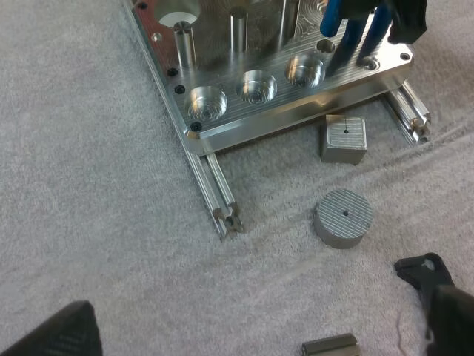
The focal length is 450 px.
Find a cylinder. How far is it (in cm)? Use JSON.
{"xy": [183, 30], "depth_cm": 40.6}
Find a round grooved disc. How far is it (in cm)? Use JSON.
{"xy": [344, 215], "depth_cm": 40.8}
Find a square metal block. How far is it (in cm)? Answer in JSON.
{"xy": [343, 137], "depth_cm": 44.4}
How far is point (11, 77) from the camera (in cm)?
50.2
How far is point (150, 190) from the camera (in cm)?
44.5
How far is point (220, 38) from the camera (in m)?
0.460
